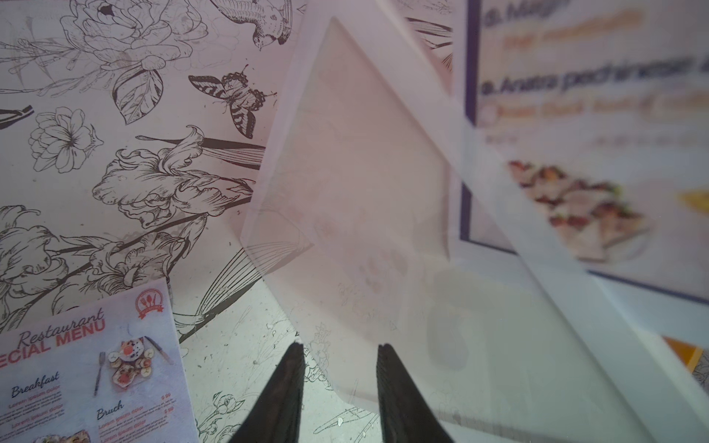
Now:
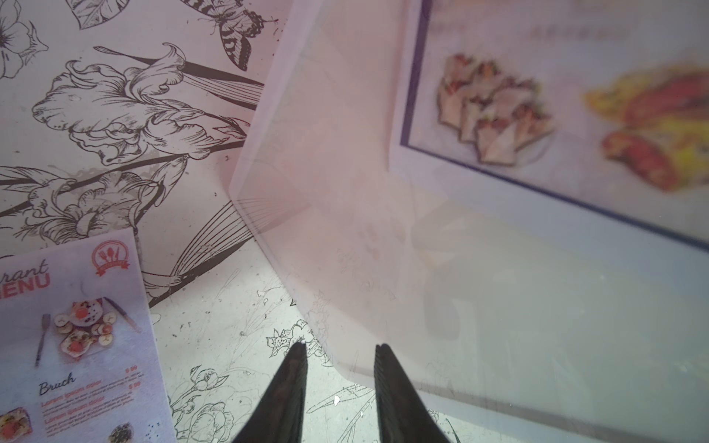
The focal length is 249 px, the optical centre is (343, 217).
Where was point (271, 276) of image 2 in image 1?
[278, 311]
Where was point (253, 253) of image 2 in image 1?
[262, 292]
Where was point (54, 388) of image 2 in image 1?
[108, 413]
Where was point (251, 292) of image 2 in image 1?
[261, 326]
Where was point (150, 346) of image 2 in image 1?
[181, 375]
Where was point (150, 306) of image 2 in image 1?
[180, 342]
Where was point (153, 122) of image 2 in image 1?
[180, 189]
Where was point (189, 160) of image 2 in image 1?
[209, 217]
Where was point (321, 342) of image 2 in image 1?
[322, 370]
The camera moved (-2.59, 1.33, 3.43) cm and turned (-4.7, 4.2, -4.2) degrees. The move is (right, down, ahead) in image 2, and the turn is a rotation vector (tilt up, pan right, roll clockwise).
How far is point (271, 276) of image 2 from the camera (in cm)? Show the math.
Match in image 1: (278, 311)
Lens distortion: small
With the camera's turn undone = (278, 311) rotated by (4.7, -4.2, 4.2) degrees = (254, 285)
Parallax in x = 254 - 271 = -17 px
Pixels from centre = 254 - 343 = -89 px
Depth = (focal length * move right - pixels from centre * move ahead) / parallax = (249 * (-2.59) - (-89) * 3.43) / (-17) = (-644.91 - (-305.27)) / (-17) = -339.64 / (-17) = 20.0 cm
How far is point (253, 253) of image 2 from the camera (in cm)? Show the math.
Match in image 1: (262, 292)
Lens distortion: small
With the camera's turn undone = (262, 292) rotated by (4.7, -4.2, 4.2) degrees = (239, 265)
Parallax in x = 239 - 253 = -14 px
Pixels from centre = 239 - 343 = -104 px
Depth = (focal length * move right - pixels from centre * move ahead) / parallax = (249 * (-2.59) - (-104) * 3.43) / (-14) = (-644.91 - (-356.72)) / (-14) = -288.19 / (-14) = 20.6 cm
